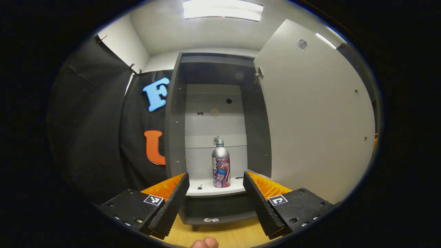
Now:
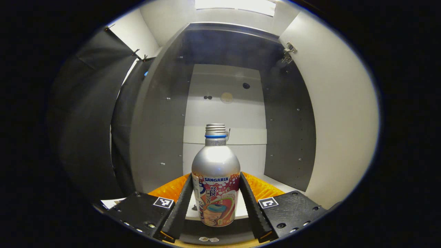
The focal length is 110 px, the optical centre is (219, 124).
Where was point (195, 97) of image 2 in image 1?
[191, 114]
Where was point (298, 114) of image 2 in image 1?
[263, 124]
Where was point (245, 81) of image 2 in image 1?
[228, 97]
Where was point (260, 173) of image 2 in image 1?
[245, 168]
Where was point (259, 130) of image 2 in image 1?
[240, 135]
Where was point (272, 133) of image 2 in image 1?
[249, 137]
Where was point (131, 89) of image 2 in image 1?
[132, 103]
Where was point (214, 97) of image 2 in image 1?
[205, 112]
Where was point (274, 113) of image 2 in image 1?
[250, 122]
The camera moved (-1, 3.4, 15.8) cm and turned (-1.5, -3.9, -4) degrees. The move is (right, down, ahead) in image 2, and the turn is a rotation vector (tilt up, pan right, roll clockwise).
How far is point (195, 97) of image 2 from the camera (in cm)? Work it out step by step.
In image 1: (191, 114)
Lens distortion: too large to triangulate
Depth ≈ 43.9 cm
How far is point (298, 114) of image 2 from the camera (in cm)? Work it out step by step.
In image 1: (263, 124)
Lens distortion: too large to triangulate
Depth ≈ 24.1 cm
